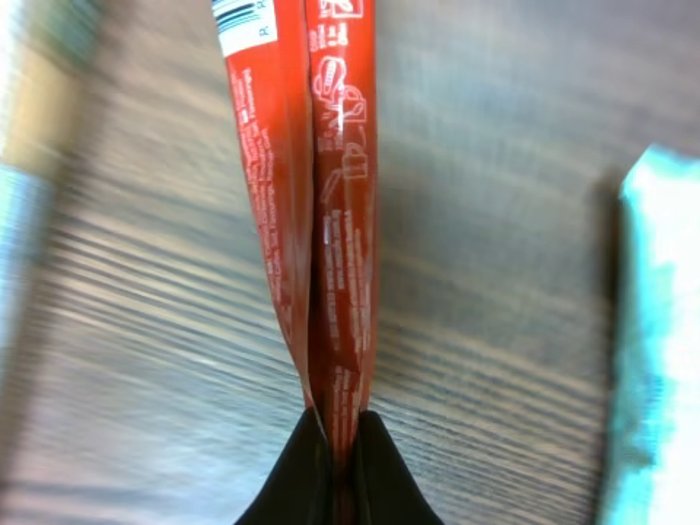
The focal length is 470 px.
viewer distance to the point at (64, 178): 13.5 cm.
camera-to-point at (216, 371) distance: 14.0 cm.
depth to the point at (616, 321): 13.1 cm.
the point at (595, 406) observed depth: 13.4 cm.
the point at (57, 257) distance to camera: 13.8 cm.
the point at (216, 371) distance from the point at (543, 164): 10.9 cm.
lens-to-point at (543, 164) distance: 12.6 cm.
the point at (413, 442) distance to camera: 13.9 cm.
